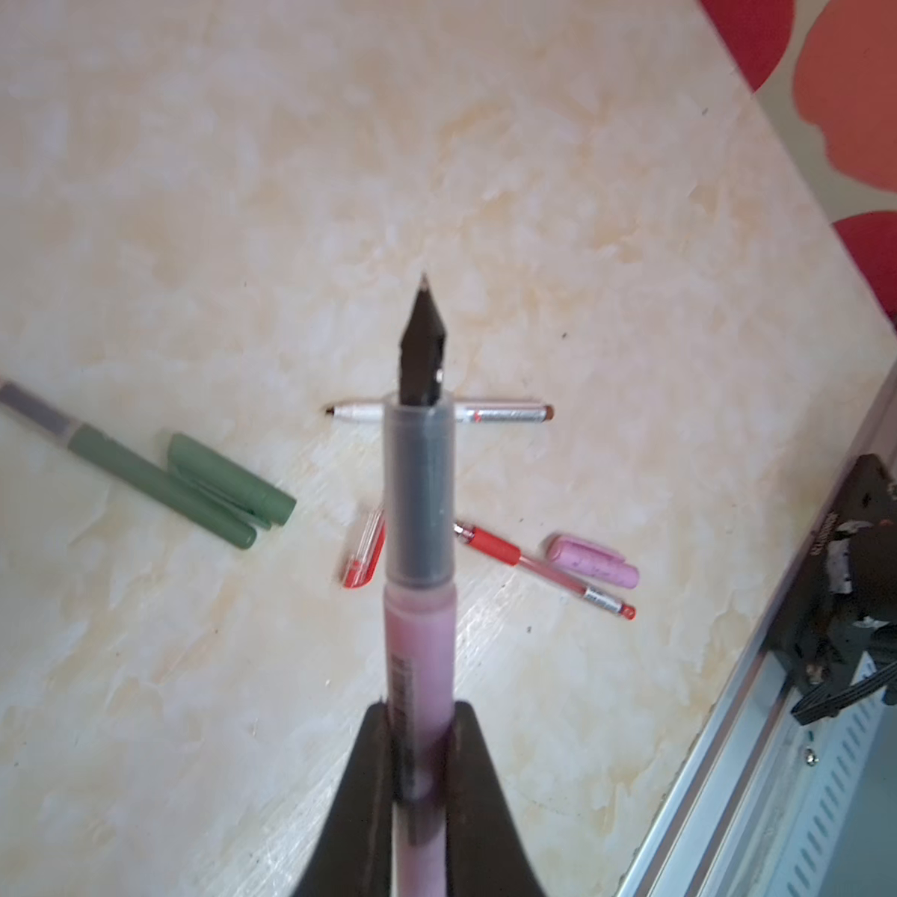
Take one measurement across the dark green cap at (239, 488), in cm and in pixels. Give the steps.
True size ≈ 5.7 cm
Edges: (168, 446), (289, 518)
Apparent size = √((289 - 168)² + (518 - 446)²) = 141 px
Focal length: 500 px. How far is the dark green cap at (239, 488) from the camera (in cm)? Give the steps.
Depth = focal length × true size / apparent size = 500 × 5.7 / 141 = 20.2 cm
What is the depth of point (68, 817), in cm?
18.3
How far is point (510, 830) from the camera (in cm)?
6.4
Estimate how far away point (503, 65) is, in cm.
33.8
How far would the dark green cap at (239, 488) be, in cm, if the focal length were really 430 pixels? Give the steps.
Depth = focal length × true size / apparent size = 430 × 5.7 / 141 = 17.4 cm
